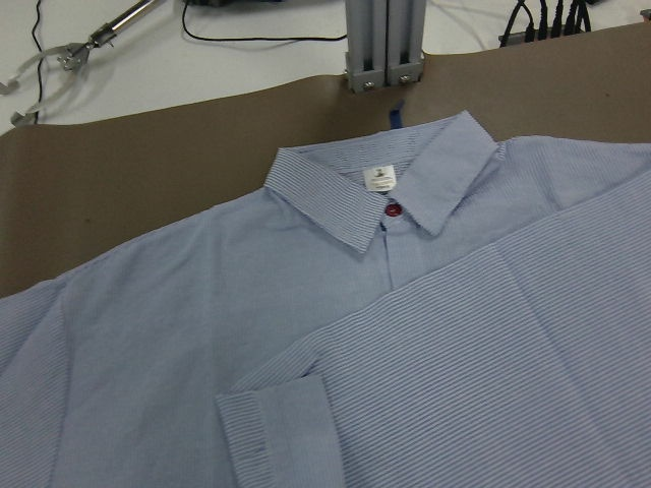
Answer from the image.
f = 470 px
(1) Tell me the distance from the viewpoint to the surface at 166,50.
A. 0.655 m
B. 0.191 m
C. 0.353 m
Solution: A
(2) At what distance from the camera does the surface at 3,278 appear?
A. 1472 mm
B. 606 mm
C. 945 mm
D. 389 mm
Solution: D
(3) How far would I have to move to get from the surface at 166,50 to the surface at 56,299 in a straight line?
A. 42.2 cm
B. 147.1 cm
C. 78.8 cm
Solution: A
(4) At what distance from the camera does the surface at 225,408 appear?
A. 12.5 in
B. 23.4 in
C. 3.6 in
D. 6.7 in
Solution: A
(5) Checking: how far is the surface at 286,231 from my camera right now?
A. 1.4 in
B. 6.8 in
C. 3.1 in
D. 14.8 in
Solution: D
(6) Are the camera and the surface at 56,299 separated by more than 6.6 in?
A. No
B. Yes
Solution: B
